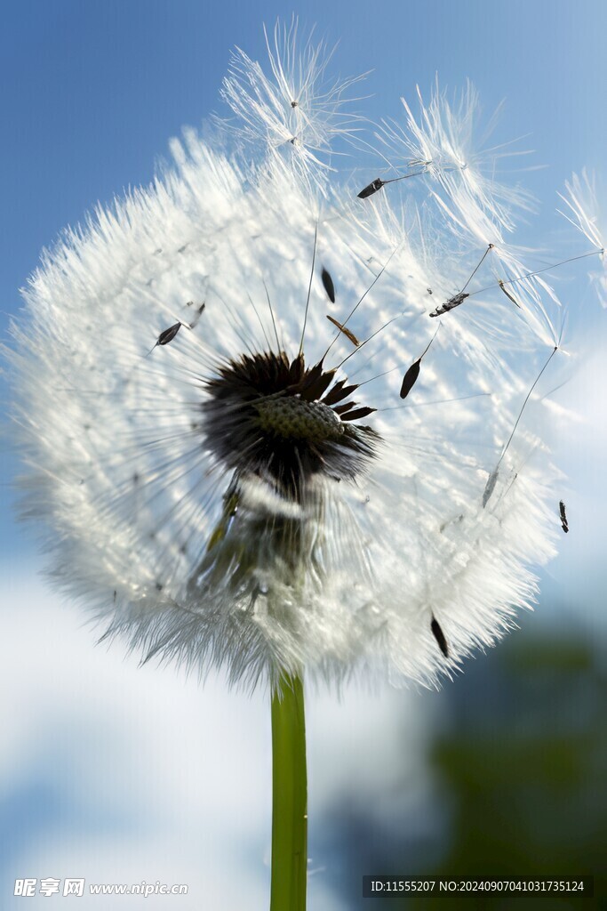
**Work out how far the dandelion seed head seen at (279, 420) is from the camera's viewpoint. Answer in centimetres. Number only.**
9.9

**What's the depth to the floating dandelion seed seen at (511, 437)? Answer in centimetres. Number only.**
10.0

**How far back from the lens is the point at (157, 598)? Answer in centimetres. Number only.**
9.2

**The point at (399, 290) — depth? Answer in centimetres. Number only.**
10.2

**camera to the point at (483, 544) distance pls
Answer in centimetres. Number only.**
9.9

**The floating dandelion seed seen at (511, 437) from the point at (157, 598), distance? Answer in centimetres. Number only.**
3.1

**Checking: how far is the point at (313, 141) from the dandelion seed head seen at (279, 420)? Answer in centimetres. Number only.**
2.2

